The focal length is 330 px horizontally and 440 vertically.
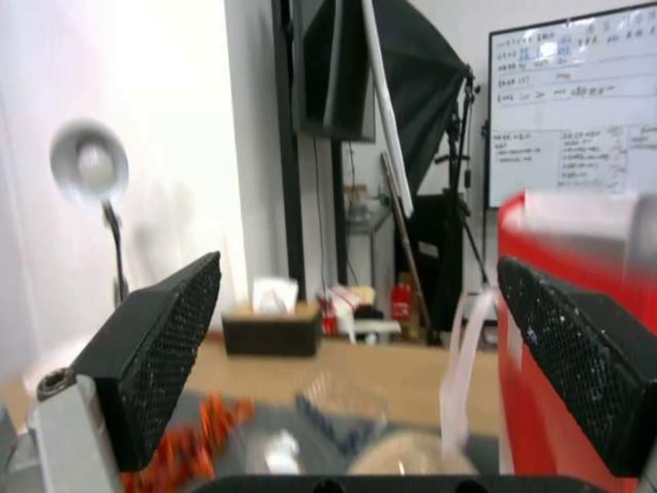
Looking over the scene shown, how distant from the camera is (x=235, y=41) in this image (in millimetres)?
828

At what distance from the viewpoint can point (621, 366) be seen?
0.236 ft

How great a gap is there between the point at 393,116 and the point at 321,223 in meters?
0.439

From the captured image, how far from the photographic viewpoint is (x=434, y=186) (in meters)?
2.595

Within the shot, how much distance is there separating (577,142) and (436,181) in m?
0.896

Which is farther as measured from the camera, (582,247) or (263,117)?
(263,117)

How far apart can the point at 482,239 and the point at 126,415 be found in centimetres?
265.9

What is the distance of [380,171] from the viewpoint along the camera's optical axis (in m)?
2.857

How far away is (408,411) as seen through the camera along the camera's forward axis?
60.3 cm

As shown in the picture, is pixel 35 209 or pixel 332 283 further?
pixel 332 283

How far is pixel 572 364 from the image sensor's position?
0.280 feet

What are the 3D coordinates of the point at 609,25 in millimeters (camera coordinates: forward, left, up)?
(1903, -1616, 961)

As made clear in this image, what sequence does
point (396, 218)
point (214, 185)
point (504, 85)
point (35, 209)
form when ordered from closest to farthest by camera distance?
point (214, 185), point (35, 209), point (504, 85), point (396, 218)

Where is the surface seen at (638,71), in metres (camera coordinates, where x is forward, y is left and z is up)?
(1.900, -1.780, 0.760)

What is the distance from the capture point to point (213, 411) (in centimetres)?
56.9

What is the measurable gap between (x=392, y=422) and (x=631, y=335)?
54.6cm

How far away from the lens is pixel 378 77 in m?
1.124

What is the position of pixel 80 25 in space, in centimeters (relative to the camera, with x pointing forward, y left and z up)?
(91.3, 68.7, 46.1)

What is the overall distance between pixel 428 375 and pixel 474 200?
1989mm

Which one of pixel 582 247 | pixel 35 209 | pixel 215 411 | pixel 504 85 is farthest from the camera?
pixel 504 85

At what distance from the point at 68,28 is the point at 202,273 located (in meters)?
1.172

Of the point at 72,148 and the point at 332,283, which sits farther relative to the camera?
the point at 332,283

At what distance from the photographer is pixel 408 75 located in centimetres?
119.4
